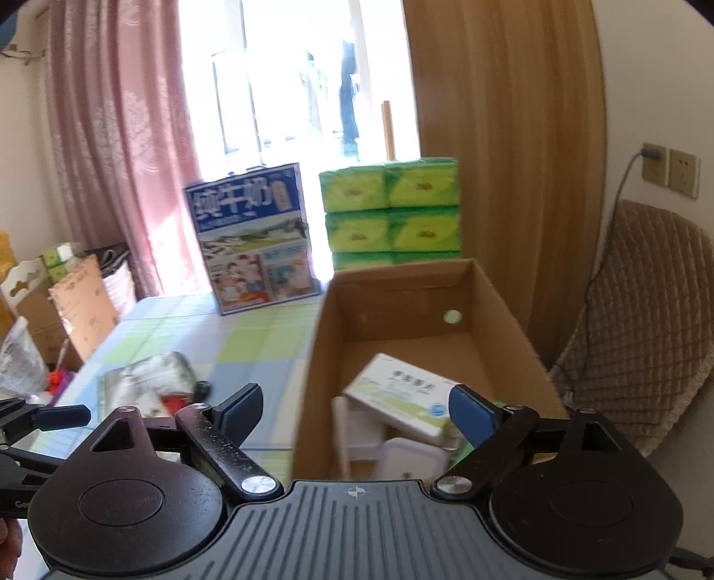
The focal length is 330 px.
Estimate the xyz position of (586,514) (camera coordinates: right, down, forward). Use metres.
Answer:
(0.041, 0.037, 0.040)

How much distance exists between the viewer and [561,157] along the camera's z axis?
2.007ft

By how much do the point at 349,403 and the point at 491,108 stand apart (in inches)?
24.90

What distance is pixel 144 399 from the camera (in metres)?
0.399

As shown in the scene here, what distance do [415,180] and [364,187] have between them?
94 millimetres

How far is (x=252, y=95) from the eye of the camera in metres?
1.374

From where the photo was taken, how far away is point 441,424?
309mm

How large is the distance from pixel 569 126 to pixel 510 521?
0.842 m

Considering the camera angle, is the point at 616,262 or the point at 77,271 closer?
the point at 616,262

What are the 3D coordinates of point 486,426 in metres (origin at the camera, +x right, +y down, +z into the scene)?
(0.042, 0.038, 0.096)

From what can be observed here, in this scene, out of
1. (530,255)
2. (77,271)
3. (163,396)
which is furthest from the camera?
(77,271)

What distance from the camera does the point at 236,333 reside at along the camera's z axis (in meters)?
0.612

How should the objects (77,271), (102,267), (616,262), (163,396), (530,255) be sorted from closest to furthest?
(163,396) < (616,262) < (530,255) < (77,271) < (102,267)

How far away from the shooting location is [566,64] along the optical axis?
491 mm

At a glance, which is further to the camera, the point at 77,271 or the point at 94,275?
the point at 94,275

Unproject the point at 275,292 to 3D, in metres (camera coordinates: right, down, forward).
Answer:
(-0.164, -0.032, 0.673)

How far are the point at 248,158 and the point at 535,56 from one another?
1423 millimetres

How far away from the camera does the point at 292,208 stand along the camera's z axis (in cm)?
59.8

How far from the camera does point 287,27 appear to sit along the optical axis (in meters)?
1.357

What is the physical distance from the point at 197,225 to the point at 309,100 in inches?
61.68

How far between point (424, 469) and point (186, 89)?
1.648 metres

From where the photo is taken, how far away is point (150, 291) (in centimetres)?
158.9
